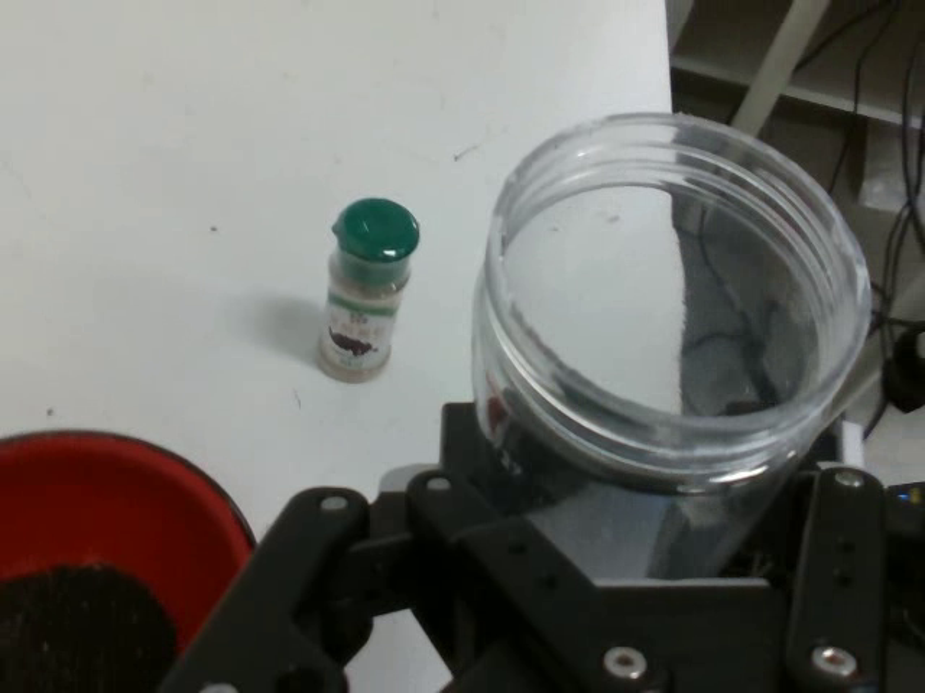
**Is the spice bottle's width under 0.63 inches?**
no

